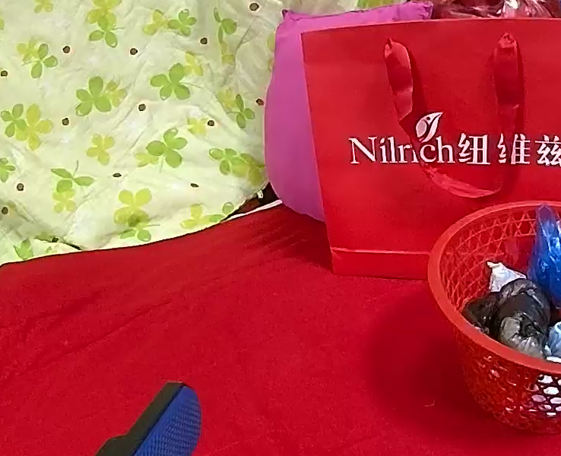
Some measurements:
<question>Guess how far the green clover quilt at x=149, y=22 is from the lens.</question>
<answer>roughly 109.4 centimetres</answer>
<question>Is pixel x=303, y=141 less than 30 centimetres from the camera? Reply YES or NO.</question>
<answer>NO</answer>
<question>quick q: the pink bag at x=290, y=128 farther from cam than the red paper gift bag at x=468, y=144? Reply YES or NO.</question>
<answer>YES</answer>
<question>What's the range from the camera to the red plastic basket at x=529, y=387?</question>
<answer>roughly 29.9 centimetres</answer>
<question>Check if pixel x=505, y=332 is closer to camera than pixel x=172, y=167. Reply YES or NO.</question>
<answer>YES</answer>
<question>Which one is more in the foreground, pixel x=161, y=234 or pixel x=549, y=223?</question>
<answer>pixel x=549, y=223</answer>
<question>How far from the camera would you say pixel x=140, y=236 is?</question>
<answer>roughly 102.7 centimetres</answer>
